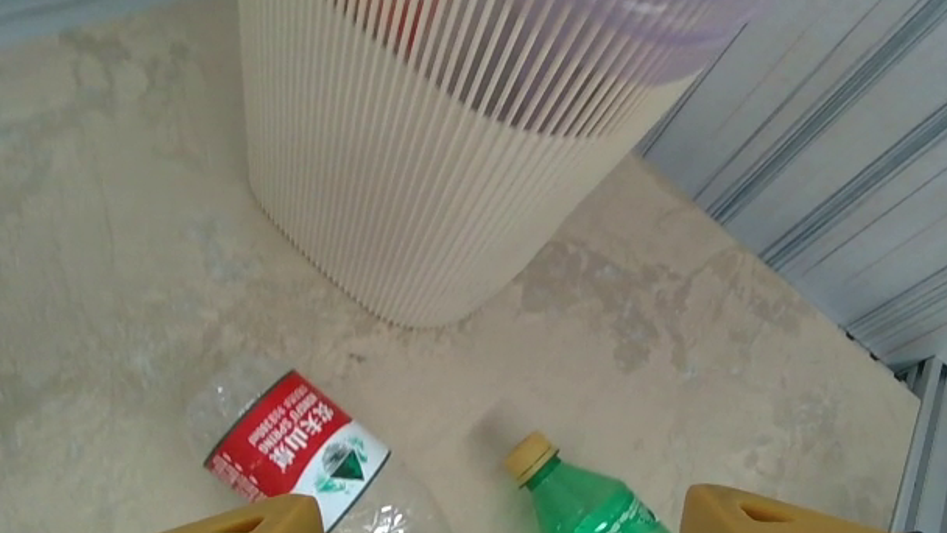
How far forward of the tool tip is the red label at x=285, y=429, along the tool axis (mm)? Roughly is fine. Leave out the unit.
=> 155
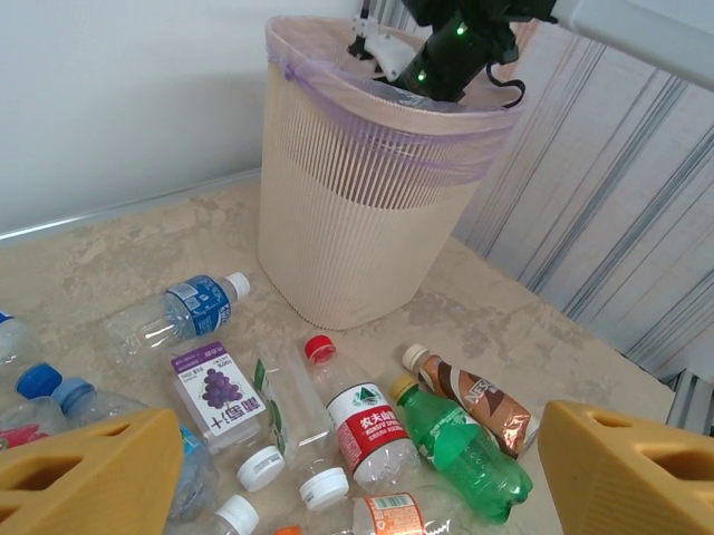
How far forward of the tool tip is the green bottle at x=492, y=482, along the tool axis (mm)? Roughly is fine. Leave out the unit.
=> 203
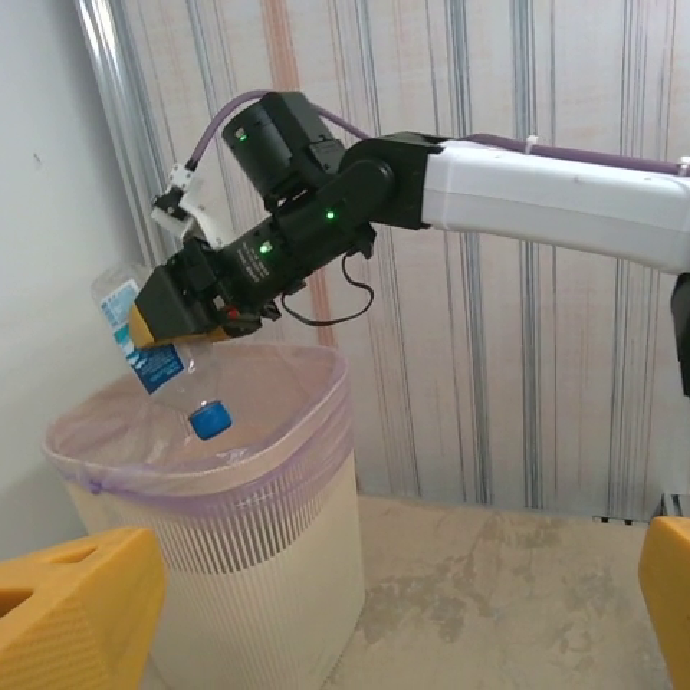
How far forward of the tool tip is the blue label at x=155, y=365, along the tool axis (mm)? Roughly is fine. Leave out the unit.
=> 326
